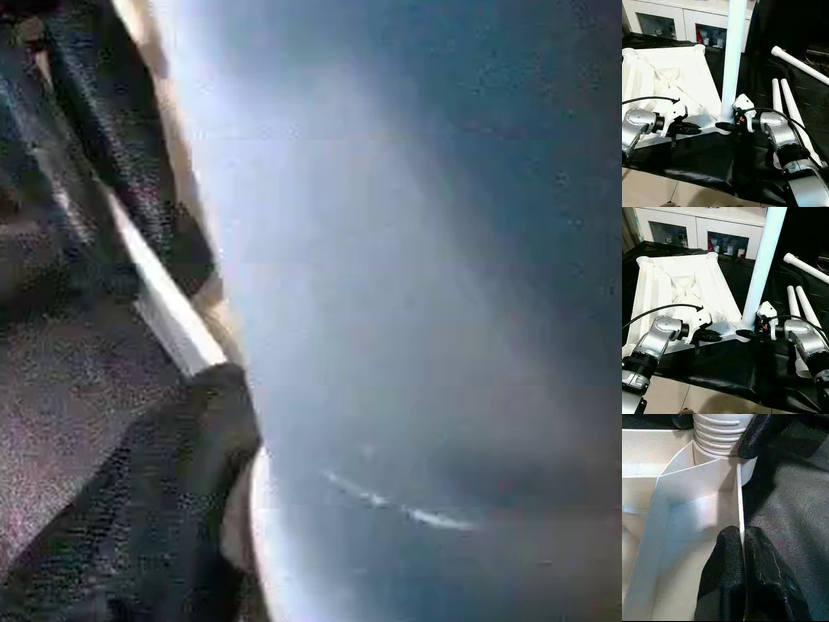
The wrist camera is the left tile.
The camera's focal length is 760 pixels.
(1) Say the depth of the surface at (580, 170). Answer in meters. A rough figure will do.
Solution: about 0.04 m
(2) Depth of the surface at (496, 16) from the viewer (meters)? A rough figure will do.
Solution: about 0.04 m
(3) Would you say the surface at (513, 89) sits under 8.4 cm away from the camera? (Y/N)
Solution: Y
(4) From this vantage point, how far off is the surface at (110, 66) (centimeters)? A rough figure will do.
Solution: about 25 cm
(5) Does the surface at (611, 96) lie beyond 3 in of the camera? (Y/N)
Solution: N
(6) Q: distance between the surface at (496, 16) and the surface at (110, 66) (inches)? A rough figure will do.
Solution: about 9 in
